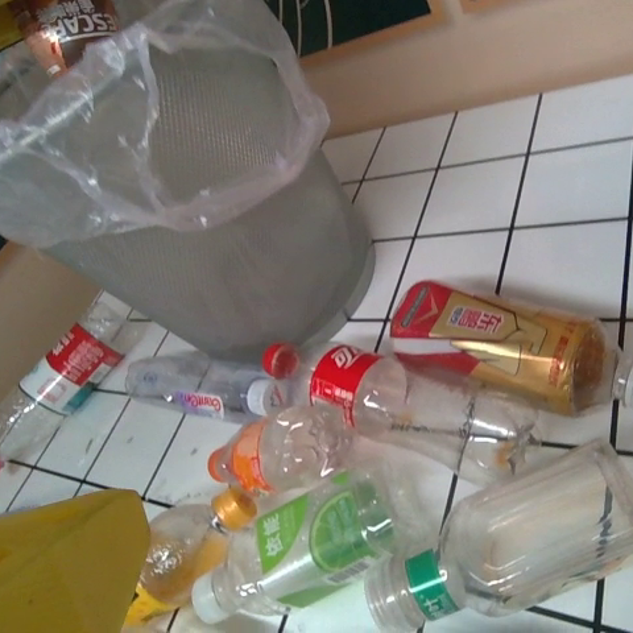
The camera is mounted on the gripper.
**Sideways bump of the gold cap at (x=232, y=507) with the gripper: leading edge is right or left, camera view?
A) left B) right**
A

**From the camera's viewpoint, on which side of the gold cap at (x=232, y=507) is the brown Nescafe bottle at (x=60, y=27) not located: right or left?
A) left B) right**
B

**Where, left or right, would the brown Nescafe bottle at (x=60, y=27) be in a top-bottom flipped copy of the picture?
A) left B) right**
A

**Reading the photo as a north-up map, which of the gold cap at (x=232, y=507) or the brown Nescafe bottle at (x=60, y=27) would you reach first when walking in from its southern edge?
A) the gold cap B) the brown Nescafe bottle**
A

